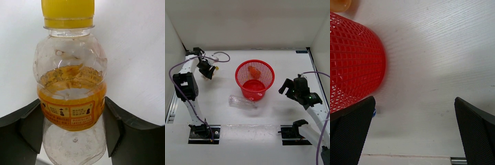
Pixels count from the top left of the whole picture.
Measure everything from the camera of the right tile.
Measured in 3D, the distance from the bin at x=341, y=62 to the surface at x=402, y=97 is 15.1 centimetres.
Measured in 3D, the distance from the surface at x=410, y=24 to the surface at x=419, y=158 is 30.9 centimetres.
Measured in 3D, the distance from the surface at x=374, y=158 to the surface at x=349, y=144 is 34.4 centimetres.
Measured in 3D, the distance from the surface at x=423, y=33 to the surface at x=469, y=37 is 8.9 centimetres.
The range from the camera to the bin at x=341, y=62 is 20.8 centimetres.
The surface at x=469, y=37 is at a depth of 23.3 centimetres.
